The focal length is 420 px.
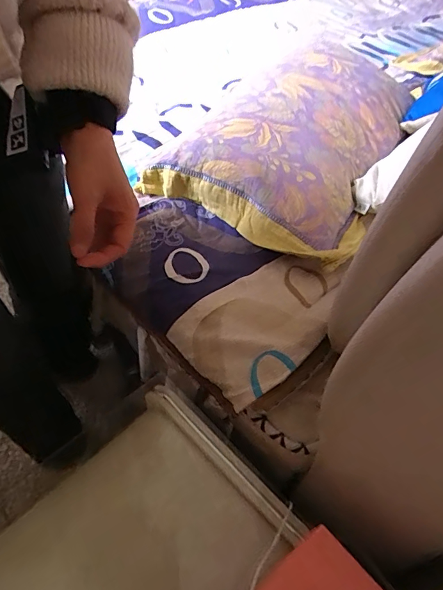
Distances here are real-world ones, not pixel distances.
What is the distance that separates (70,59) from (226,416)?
1.585 feet

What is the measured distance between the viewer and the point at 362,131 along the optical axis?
843mm

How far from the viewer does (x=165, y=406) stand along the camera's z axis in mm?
606

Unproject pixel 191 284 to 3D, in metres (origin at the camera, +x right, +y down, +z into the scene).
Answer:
(-0.048, -0.017, 0.655)

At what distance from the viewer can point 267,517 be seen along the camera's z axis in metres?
0.53

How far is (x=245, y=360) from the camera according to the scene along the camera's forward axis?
586mm

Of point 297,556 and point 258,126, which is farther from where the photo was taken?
point 258,126

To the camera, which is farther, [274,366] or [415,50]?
[415,50]

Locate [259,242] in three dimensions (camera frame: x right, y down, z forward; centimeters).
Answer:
(6.4, -8.8, 70.2)

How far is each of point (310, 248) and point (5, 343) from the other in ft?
1.60

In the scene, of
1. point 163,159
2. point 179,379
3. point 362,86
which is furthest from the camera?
point 362,86

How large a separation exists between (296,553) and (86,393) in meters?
0.77

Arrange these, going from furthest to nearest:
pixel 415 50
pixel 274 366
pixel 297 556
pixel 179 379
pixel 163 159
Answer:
pixel 415 50 > pixel 163 159 > pixel 179 379 > pixel 274 366 > pixel 297 556

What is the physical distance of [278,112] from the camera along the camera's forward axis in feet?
2.67

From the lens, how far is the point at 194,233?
0.75 metres

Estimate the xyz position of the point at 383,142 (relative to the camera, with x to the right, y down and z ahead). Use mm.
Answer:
(336, -317, 865)

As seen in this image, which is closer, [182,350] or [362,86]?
[182,350]

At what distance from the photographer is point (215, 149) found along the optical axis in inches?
29.76

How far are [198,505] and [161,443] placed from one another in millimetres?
97

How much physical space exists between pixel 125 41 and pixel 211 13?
1.17m

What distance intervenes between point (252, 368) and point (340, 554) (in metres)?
0.24

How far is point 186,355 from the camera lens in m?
0.62

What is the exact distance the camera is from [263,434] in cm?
58.0
